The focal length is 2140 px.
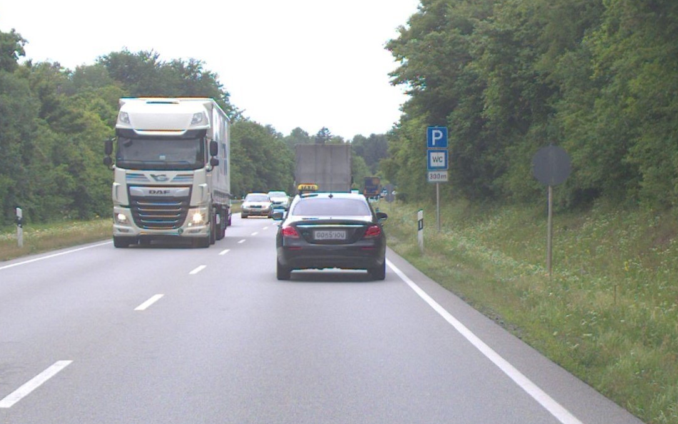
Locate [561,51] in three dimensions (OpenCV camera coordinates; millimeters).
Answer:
(6225, -4461, 60035)

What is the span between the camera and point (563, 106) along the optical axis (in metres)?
60.8

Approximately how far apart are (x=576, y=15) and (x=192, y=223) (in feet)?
38.1

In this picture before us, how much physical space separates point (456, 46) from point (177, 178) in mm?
24764

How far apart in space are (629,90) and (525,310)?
884 inches

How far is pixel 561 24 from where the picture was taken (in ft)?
199

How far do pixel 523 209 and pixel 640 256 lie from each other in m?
33.7

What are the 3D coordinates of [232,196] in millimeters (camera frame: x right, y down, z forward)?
(-2986, -433, 60470)

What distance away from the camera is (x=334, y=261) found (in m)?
34.1

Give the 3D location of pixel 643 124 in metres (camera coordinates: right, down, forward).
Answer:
(6.80, -1.93, 47.82)

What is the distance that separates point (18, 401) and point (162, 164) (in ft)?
140

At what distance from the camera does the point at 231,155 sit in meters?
59.6

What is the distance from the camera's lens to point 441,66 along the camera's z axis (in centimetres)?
7914

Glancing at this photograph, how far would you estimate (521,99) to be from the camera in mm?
62840

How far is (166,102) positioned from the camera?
195 ft

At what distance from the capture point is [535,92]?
62.8 metres

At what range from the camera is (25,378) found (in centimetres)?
1708
